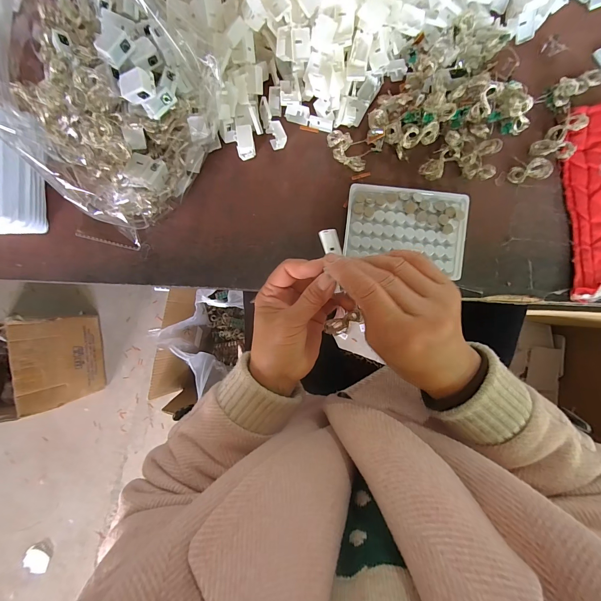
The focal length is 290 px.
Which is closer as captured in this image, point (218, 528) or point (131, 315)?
point (218, 528)

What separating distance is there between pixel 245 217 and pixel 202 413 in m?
0.22

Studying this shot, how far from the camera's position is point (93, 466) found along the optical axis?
1.08 meters

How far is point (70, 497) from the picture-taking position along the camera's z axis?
107.2 centimetres

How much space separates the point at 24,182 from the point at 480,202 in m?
0.51

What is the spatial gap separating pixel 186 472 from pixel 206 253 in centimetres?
22.8

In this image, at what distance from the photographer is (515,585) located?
0.14 meters

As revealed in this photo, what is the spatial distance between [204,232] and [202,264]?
0.04 m

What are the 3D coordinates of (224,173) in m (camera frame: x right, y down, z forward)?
(-0.089, -0.149, 0.343)

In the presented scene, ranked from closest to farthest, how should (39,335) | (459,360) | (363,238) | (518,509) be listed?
(518,509) < (459,360) < (363,238) < (39,335)

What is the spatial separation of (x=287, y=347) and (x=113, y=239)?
25.2cm

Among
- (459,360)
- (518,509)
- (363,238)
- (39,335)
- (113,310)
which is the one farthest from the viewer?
(113,310)

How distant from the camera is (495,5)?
0.33m

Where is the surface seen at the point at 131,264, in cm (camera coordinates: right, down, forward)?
(-19.9, -4.3, 34.5)

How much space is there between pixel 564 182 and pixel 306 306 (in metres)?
0.33

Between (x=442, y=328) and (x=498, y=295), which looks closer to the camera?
(x=442, y=328)

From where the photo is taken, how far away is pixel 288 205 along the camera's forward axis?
34.5 centimetres

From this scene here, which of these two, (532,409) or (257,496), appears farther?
(532,409)

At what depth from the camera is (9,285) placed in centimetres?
112.1

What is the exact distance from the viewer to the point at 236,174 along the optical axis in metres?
0.34

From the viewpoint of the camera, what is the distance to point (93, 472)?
1080 millimetres

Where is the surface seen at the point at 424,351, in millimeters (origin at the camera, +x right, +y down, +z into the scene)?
(87, 35, 205)

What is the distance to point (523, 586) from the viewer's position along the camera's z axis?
0.14m
